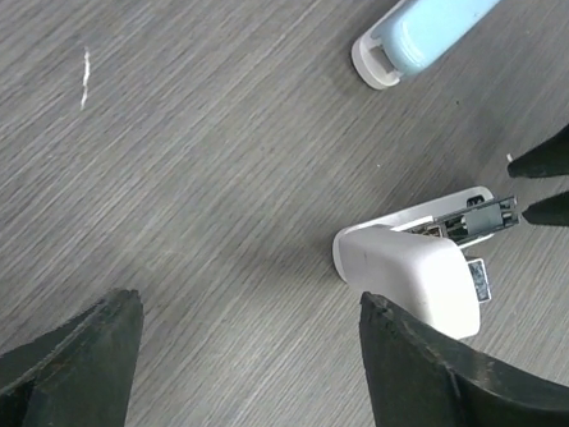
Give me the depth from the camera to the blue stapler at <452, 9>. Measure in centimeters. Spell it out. Twenty-four centimetres
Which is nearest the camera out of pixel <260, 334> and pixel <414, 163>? Pixel <260, 334>
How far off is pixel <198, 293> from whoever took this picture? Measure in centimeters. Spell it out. Twenty-two centimetres
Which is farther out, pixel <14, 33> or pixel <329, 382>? Pixel <329, 382>
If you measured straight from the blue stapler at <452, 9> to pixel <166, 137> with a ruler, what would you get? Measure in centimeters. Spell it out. Fourteen centimetres
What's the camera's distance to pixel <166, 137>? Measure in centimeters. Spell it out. Twenty-two centimetres
